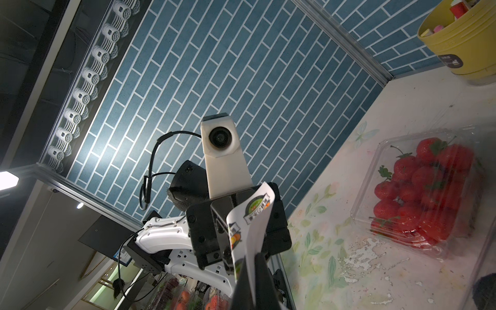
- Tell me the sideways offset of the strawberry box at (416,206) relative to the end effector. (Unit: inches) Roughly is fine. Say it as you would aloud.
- Right eleven inches.
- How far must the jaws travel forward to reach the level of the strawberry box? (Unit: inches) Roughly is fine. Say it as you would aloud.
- Seven inches.
